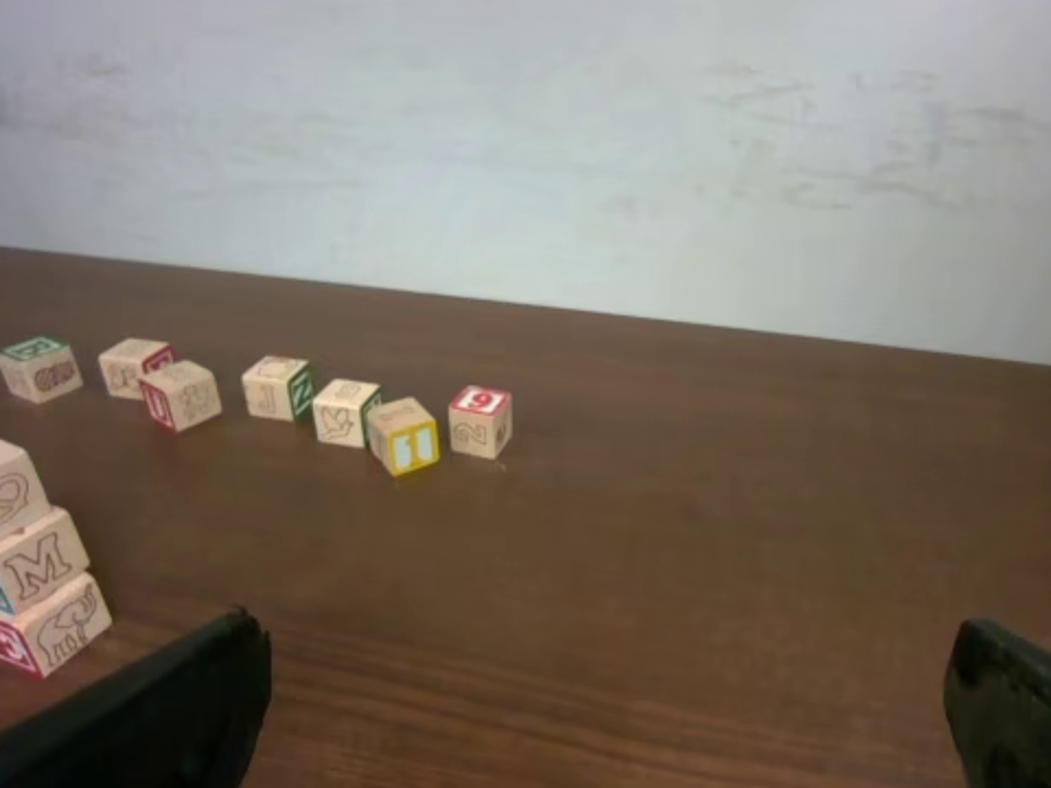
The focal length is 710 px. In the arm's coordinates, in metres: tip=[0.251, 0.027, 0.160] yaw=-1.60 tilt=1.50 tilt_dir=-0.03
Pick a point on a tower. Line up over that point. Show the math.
Tower: pixel (9, 557)
Going straight down, the gripper lands: below the picture
Offset right in the picture ~ -0.216 m
Offset up in the picture ~ 0.132 m
Picture right, in the arm's axes = (cos(yaw), sin(yaw)) = (cos(-1.60), sin(-1.60)) = (-0.029, -1.000)
Picture up, in the arm's axes = (-sin(yaw), cos(yaw)) = (1.000, -0.029)
Move = offset right * picture right + offset up * picture up = -0.216 * (-0.029, -1.000) + 0.132 * (1.000, -0.029) = (0.138, 0.212) m
New position = tip + move = (0.251, 0.027) + (0.138, 0.212) = (0.389, 0.239) m
Length of the move = sqrt(0.138**2 + 0.212**2) = 0.253 m
Lined up before the move (within 0.02 m)? 0.253 >= 0.02, so no
